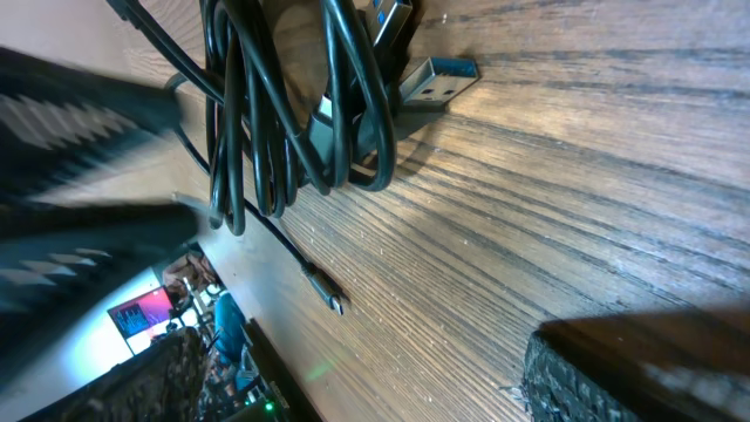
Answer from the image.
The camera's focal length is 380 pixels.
Q: How much should the claw move across and up or down to aim at the silver USB plug @ <443, 76>, in inches?
A: right 0.6 and up 2.5
Q: Find the distance between the silver USB plug @ <443, 76> and the camera. [inches] Leave out the unit.
A: 3.1
